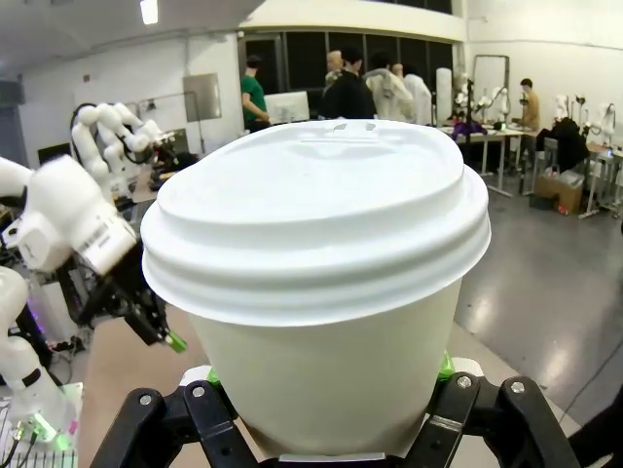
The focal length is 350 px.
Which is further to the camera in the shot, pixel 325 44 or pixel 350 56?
pixel 325 44

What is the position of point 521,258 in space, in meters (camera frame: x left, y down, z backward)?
(-1.879, 0.156, -2.798)

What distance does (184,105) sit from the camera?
5720 millimetres

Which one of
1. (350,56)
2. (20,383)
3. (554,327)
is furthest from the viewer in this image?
(350,56)

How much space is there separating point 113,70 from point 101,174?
466.4 cm

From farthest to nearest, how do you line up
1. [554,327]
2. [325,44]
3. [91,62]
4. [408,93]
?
[325,44], [91,62], [408,93], [554,327]

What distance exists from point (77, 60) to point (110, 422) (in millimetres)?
6510

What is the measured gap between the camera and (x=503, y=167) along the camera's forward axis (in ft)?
15.52

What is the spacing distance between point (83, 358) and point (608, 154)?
222.59 inches

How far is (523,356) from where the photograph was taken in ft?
5.79

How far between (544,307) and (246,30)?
6.16 metres

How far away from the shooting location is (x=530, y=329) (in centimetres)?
197.1

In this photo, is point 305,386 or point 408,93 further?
point 408,93

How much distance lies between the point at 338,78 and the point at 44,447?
10.330 feet

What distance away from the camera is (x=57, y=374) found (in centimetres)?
174.1

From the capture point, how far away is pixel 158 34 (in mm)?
5055

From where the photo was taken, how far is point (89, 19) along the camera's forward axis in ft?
10.47

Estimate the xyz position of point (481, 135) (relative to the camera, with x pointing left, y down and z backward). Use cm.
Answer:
(-205.1, -128.6, -382.4)

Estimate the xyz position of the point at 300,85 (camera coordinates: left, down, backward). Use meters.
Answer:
(0.217, -2.923, -6.212)

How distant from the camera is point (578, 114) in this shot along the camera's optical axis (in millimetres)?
3953

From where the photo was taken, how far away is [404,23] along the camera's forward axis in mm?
6166

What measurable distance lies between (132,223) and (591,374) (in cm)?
287.0
